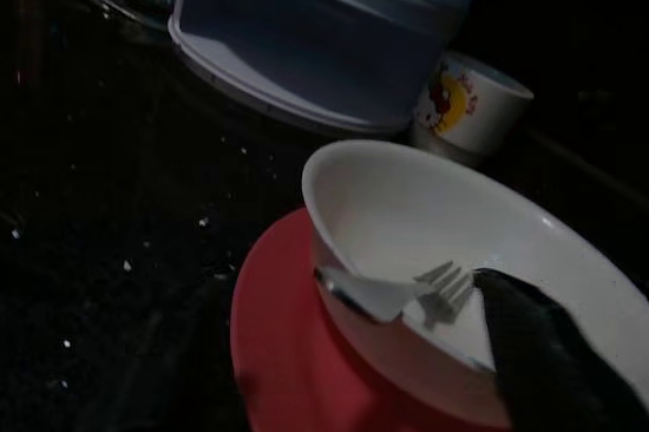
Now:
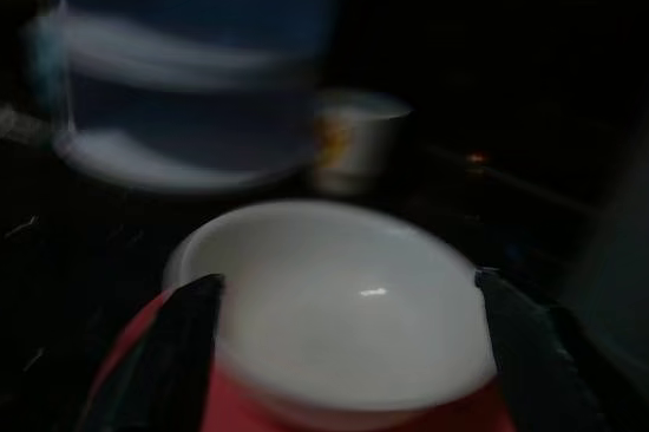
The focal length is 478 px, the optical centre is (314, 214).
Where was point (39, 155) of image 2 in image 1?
[143, 39]
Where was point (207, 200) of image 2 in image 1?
[310, 132]
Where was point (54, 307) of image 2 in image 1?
[166, 193]
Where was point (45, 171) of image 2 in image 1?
[150, 56]
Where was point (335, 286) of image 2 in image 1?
[471, 251]
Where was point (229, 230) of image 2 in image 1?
[375, 158]
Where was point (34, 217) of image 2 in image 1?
[140, 97]
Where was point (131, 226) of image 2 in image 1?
[237, 135]
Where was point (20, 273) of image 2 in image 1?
[129, 148]
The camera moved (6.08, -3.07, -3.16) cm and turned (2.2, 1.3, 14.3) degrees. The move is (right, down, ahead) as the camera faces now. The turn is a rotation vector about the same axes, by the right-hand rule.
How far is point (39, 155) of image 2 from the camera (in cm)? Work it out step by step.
In image 1: (143, 39)
Lens distortion: small
Corrected for the turn = (143, 39) rotated by (-2.2, -1.3, -14.3) degrees = (97, 106)
Disparity in x = 97 − 39 = 58 px
Pixels from centre = 97 − 314 = -217 px
Depth = (focal length × move right − pixels from centre × move ahead) ÷ disparity = (478 × 6.08 − (-217) × (-3.16)) ÷ 58 = (2906.24 − 685.72) ÷ 58 = 2220.52 ÷ 58 = 38.3 cm
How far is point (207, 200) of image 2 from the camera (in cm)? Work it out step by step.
In image 1: (310, 132)
Lens distortion: small
Corrected for the turn = (310, 132) rotated by (-2.2, -1.3, -14.3) degrees = (282, 155)
Disparity in x = 282 − 207 = 75 px
Pixels from centre = 282 − 314 = -32 px
Depth = (focal length × move right − pixels from centre × move ahead) ÷ disparity = (478 × 6.08 − (-32) × (-3.16)) ÷ 75 = (2906.24 − 101.12) ÷ 75 = 2805.12 ÷ 75 = 37.4 cm
